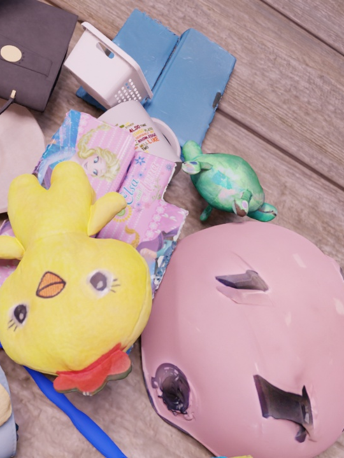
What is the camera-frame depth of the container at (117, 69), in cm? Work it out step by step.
Edges: (80, 37), (151, 98)
Physical span parallel to the image plane ≈ 10.7 cm
Span in pixels = √((151 − 80)² + (98 − 37)²) = 94 px
Focal length ≈ 580 px
Depth = focal length × physical span ÷ span in pixels = 580 × 10.7 ÷ 94 = 66.0 cm
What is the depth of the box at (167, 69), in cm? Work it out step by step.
Edges: (114, 37), (217, 106)
Physical span parallel to the image plane ≈ 17.0 cm
Span in pixels = √((217 − 114)² + (106 − 37)²) = 124 px
Depth = focal length × physical span ÷ span in pixels = 580 × 17.0 ÷ 124 = 79.5 cm
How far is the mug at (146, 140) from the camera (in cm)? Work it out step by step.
Edges: (105, 111), (180, 168)
Physical span parallel to the image plane ≈ 11.0 cm
Span in pixels = √((180 − 105)² + (168 − 111)²) = 94 px
Depth = focal length × physical span ÷ span in pixels = 580 × 11.0 ÷ 94 = 67.9 cm
